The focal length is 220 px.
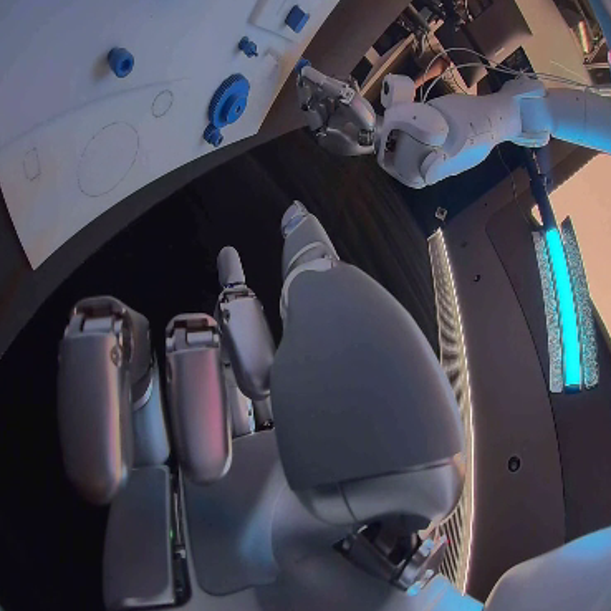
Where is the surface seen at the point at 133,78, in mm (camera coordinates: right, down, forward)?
(-119, -128, 95)

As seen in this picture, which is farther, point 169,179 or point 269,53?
point 169,179

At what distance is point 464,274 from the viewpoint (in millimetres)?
1920

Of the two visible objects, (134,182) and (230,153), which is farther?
(230,153)

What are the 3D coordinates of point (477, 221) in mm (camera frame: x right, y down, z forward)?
(2103, -799, 2184)

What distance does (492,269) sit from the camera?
1.656 meters

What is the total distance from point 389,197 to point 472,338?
1424mm

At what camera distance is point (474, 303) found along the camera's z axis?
1.630 metres

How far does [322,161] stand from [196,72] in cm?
136.5

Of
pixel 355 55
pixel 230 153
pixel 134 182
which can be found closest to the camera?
pixel 134 182

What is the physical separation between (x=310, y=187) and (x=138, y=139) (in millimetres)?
1054

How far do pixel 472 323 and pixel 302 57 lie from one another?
191.6 centimetres

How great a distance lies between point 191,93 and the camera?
0.163 m

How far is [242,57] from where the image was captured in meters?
0.182

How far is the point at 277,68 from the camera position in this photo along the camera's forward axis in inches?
10.03

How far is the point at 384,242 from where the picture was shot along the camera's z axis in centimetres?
159.0

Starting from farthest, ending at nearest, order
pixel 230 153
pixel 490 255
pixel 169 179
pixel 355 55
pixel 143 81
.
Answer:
pixel 490 255 → pixel 355 55 → pixel 230 153 → pixel 169 179 → pixel 143 81

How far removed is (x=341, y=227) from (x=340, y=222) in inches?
1.00

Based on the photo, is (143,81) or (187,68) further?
(187,68)

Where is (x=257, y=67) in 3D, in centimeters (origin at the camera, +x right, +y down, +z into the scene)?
(-5.8, -24.4, 21.7)

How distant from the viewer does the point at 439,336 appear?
1724 mm

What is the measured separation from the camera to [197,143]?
0.239m

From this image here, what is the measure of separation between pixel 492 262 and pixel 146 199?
248.6 cm
